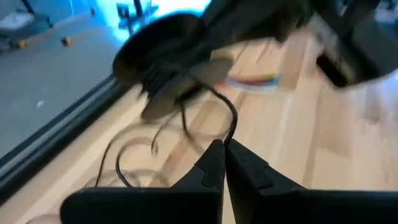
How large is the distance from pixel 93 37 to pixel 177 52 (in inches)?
108.00

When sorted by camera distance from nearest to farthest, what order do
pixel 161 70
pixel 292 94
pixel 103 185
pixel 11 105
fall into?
pixel 161 70 < pixel 103 185 < pixel 292 94 < pixel 11 105

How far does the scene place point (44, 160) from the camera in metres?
0.260

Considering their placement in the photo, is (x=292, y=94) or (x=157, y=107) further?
(x=292, y=94)

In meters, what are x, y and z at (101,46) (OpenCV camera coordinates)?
(-1.106, -0.747, 2.228)

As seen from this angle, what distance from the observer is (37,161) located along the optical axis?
25.4cm

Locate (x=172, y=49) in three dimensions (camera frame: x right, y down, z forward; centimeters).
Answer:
(-1.7, -3.9, 12.3)

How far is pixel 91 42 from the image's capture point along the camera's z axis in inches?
91.15

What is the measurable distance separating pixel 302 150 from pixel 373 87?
21.4 centimetres

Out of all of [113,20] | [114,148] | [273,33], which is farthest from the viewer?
[113,20]

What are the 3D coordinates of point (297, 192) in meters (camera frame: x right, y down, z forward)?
(0.017, 0.013, 0.034)

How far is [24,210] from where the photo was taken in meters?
0.223

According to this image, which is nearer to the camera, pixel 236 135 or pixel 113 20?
pixel 236 135

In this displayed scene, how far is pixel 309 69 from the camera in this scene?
0.398 m

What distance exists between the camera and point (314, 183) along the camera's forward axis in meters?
0.239

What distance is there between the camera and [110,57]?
81.32 inches

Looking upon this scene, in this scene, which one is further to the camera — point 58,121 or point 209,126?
point 58,121

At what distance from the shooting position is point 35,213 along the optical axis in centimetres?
22.1

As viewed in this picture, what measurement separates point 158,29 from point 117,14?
3267mm

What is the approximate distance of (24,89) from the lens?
1724 mm

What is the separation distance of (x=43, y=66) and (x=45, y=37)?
28.43 inches

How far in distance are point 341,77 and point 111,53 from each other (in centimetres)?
231.3

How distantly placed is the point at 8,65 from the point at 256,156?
2795 mm
